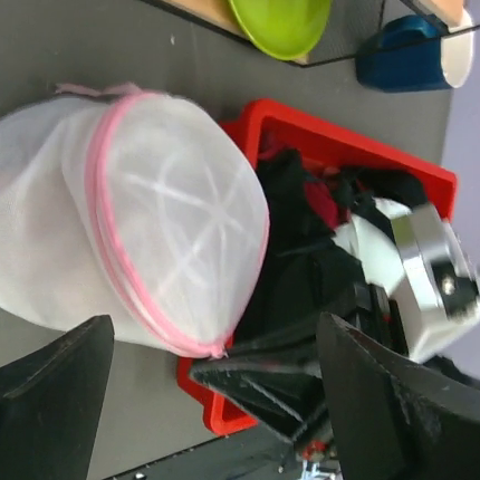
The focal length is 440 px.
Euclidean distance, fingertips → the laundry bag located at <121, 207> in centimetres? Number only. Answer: 10.0
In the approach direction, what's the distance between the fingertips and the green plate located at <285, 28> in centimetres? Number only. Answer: 37.9
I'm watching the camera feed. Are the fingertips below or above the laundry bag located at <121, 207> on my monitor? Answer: below
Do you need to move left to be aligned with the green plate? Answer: no
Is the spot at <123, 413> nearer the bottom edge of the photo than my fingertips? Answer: yes
